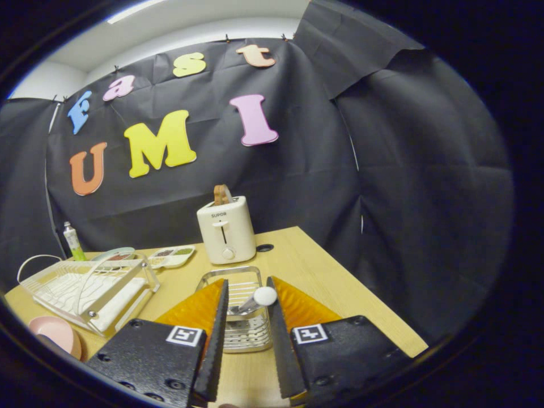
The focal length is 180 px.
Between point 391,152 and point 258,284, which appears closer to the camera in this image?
point 258,284

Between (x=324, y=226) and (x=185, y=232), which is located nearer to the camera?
(x=185, y=232)

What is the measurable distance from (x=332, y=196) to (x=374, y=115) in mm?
458

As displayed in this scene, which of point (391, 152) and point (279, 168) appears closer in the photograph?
point (391, 152)

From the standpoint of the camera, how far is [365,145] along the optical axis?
0.682 metres

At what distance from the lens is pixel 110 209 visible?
0.613m

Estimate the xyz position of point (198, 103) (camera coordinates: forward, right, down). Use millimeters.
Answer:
(664, -317, -533)

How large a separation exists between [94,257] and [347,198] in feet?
3.761

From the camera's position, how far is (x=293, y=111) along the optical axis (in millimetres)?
748

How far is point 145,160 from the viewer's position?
640 mm

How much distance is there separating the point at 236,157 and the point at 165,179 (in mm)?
320

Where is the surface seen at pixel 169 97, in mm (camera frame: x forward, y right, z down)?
(625, -466, -601)

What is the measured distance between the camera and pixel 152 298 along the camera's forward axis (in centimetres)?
26.0

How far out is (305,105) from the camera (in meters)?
0.737

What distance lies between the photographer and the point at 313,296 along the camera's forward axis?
0.260 m

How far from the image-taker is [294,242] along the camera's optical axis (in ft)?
1.704

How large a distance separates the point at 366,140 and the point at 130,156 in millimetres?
1056

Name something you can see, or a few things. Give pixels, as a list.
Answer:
- spoon (259, 298)
- rack (91, 289)
- plate (58, 334)
- basket (241, 317)
